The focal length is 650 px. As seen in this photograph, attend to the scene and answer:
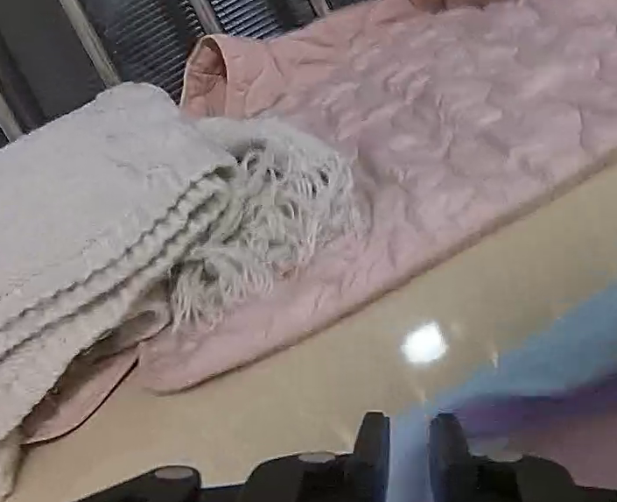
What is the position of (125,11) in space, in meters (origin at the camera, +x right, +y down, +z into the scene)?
(-0.229, -0.287, 0.740)

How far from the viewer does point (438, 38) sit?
0.656 meters

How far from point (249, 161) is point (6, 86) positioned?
53.6cm

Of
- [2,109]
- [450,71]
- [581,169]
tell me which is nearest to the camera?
[581,169]

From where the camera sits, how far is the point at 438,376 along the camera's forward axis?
0.248 m

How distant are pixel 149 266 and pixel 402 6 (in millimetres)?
558

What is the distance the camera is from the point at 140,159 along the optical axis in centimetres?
39.5

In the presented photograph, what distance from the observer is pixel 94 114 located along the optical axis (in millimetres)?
477

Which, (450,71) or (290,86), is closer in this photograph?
(450,71)

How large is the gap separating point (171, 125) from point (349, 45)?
41.9 cm

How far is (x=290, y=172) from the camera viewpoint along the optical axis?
1.278 feet

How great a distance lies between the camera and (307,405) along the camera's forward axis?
0.275m

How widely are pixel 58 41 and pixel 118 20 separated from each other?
8.1 centimetres

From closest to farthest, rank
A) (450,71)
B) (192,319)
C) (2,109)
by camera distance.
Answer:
(192,319) < (450,71) < (2,109)

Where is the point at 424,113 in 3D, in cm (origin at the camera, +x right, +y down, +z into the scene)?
(8.6, -10.3, 47.9)

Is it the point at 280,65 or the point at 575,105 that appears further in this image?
the point at 280,65

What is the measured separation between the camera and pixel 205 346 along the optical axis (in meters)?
0.339

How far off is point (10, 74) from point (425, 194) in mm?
646

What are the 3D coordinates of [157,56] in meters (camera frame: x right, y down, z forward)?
(-0.190, -0.236, 0.767)

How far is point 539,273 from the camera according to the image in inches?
10.53

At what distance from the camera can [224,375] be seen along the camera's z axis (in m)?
0.325

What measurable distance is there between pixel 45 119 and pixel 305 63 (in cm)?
34.5
